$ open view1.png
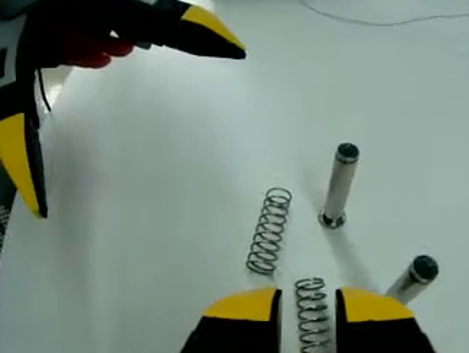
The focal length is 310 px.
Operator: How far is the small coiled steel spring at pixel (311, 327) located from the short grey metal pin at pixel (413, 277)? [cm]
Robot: 6.5 centimeters
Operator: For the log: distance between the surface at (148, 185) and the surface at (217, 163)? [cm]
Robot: 5.3 centimeters
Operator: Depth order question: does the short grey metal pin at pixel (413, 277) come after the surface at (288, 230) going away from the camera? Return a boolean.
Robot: false
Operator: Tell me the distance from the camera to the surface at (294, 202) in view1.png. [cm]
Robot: 19.0 centimeters
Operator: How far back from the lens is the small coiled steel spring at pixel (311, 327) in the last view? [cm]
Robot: 13.7 centimeters
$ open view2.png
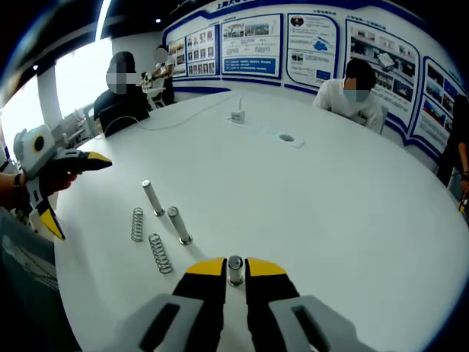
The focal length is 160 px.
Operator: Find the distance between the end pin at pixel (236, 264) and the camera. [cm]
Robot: 10.8 centimeters
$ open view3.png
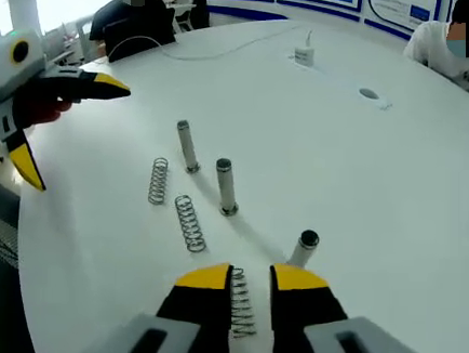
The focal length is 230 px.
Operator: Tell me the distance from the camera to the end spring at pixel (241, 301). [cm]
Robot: 15.1 centimeters
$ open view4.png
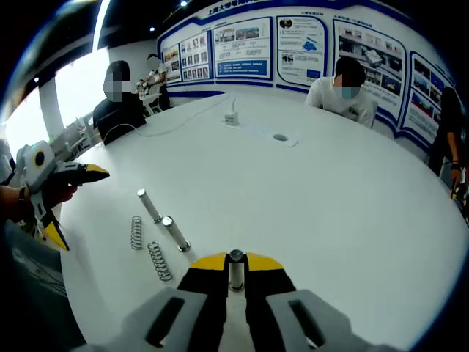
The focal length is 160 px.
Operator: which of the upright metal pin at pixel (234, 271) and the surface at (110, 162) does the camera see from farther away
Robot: the surface at (110, 162)
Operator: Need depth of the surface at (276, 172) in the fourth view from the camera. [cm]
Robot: 28.6 centimeters
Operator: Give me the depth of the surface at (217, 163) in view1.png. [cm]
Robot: 22.0 centimeters
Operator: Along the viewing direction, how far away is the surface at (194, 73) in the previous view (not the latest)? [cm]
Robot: 42.6 centimeters
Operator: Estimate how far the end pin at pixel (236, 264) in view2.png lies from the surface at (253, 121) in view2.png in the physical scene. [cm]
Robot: 47.4 centimeters
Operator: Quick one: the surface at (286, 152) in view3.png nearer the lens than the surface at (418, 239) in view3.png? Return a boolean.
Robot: false
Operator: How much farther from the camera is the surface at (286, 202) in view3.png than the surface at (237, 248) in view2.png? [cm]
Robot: 3.2 centimeters
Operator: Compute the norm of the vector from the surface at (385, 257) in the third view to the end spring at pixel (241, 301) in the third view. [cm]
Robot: 12.9 centimeters
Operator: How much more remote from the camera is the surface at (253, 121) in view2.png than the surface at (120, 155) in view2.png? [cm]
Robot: 14.6 centimeters
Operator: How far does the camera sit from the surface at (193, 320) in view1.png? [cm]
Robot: 14.7 centimeters
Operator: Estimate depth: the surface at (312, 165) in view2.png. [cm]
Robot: 31.3 centimeters
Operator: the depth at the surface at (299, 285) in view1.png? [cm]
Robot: 15.3 centimeters
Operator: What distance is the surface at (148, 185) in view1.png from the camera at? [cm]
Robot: 21.1 centimeters
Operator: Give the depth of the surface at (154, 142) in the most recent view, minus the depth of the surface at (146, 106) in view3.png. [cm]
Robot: 7.4 centimeters
